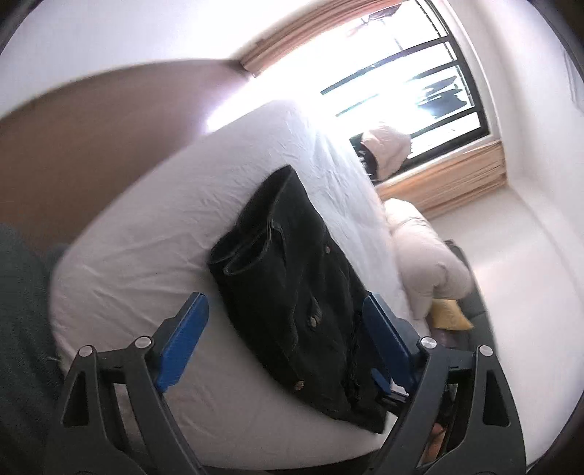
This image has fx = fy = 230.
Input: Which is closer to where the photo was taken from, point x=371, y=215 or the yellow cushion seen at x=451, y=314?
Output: Point x=371, y=215
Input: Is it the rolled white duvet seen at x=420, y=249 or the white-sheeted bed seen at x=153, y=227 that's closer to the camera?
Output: The white-sheeted bed
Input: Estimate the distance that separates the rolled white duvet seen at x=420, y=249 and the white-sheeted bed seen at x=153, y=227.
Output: 140.5 centimeters
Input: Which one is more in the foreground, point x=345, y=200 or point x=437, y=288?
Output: Point x=345, y=200
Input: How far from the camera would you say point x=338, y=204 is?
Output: 57.3 centimeters
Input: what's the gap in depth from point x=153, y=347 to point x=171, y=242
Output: 9.1 centimeters
